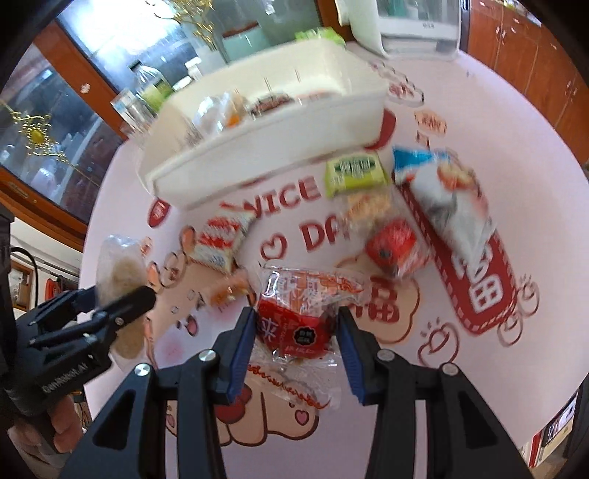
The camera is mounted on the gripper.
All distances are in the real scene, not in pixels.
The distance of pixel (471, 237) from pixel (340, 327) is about 13.1 cm.
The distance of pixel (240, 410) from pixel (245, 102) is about 46.7 cm.
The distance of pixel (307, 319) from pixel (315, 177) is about 18.8 cm.
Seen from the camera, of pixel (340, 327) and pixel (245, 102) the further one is pixel (245, 102).
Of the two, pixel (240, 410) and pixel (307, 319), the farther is pixel (240, 410).
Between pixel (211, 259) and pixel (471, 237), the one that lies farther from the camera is pixel (211, 259).
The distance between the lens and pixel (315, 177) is 24.9 cm.
